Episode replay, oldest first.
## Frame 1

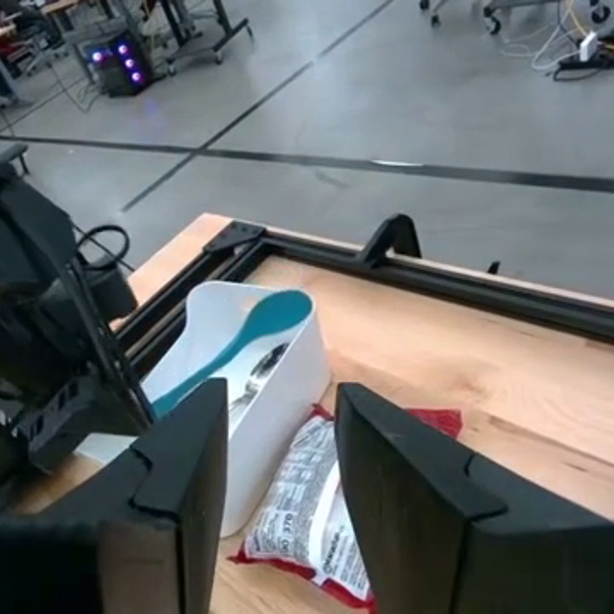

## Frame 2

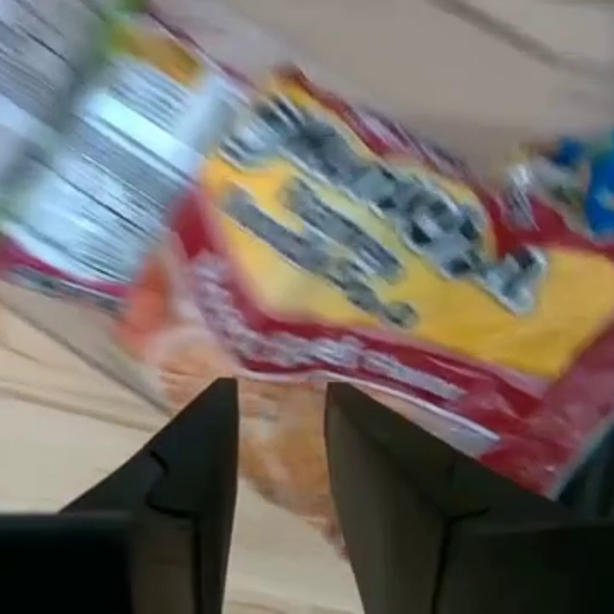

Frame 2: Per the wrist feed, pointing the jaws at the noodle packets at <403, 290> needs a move up.
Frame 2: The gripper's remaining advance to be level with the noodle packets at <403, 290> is 3.4 centimeters.
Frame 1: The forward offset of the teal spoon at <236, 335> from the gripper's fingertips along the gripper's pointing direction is 39.6 centimeters.
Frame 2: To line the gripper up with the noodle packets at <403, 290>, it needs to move 3.2 centimeters right.
